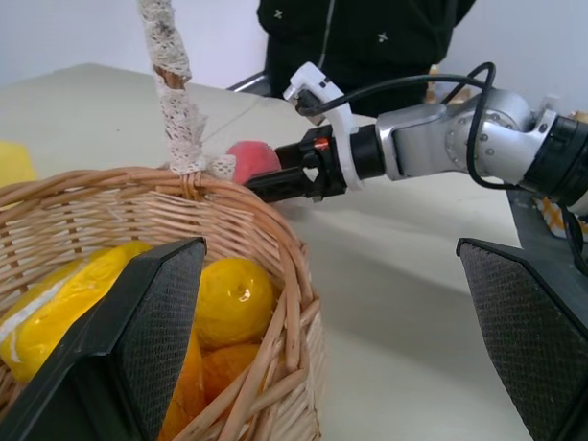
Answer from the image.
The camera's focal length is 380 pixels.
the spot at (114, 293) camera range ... 69 mm
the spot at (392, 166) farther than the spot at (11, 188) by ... 110 mm
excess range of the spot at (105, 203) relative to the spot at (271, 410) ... 123 mm
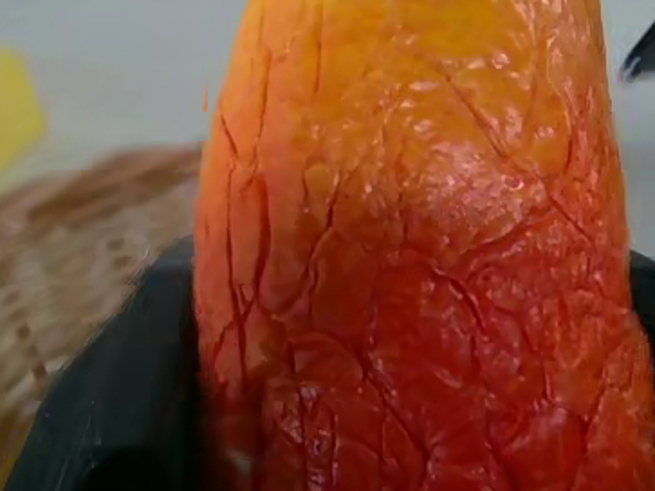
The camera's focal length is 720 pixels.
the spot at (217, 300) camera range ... 65 mm
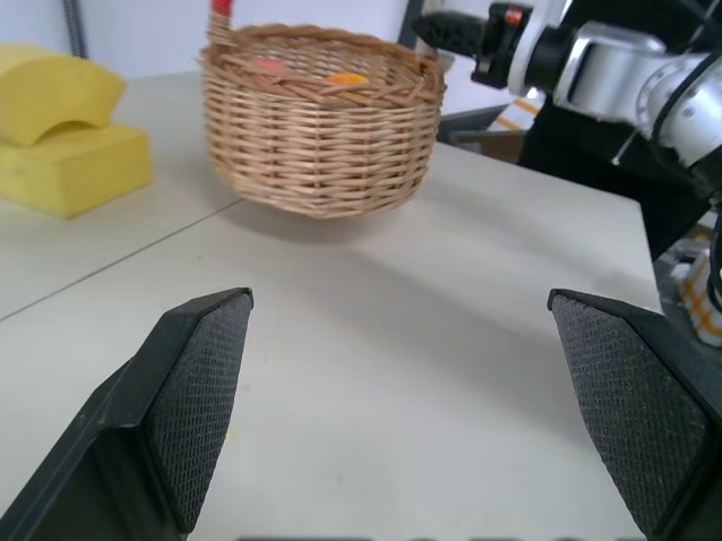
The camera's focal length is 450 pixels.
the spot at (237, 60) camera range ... 304 mm
